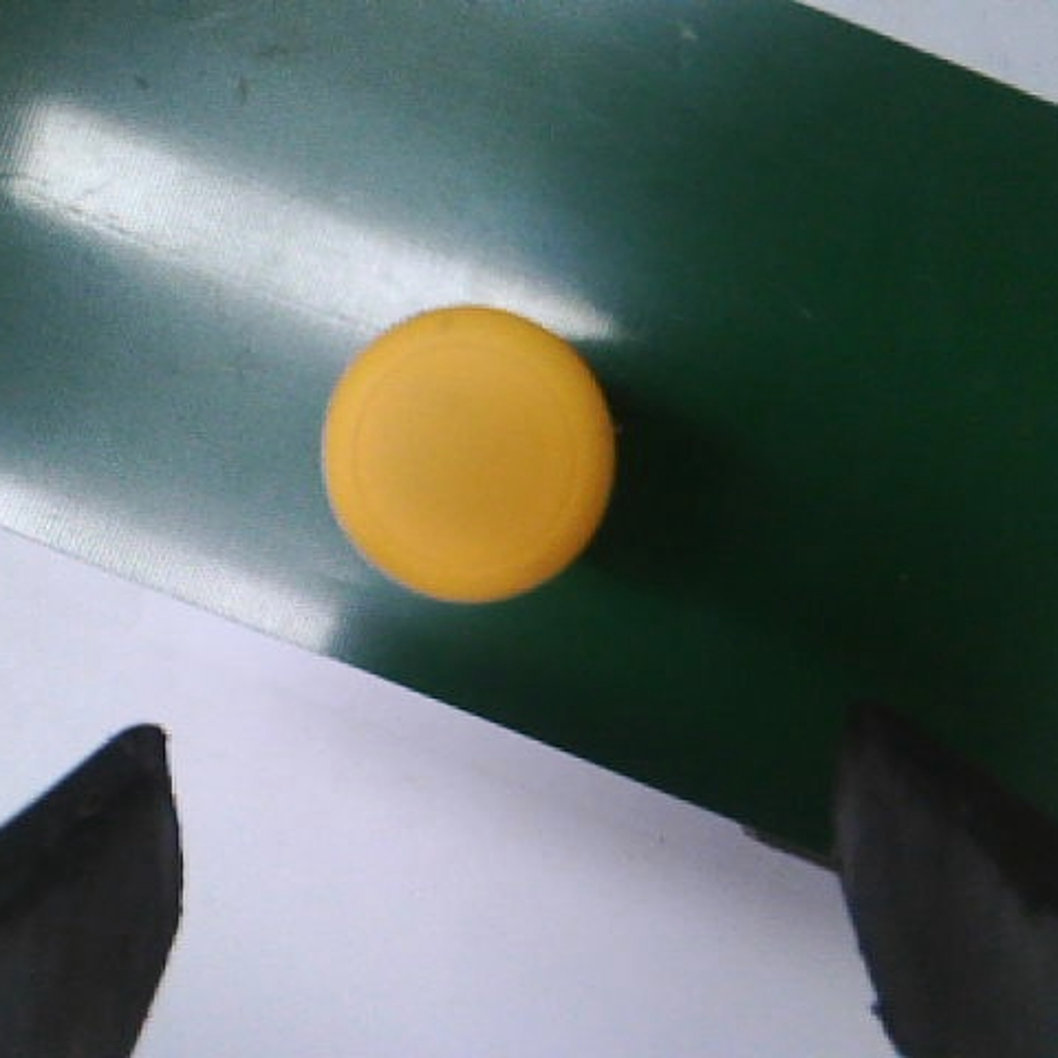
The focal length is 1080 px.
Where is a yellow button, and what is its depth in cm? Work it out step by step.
Position in the image: (470, 430)
Edge pixels: (468, 307), (468, 600)
Size in pixels = 600 - 307 = 293 px
Real size ≈ 3.8 cm
Depth = focal length × real size / size in pixels = 1080 × 3.8 / 293 = 14.0 cm
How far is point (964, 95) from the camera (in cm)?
19.8
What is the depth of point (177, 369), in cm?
21.1
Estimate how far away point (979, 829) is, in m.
0.087
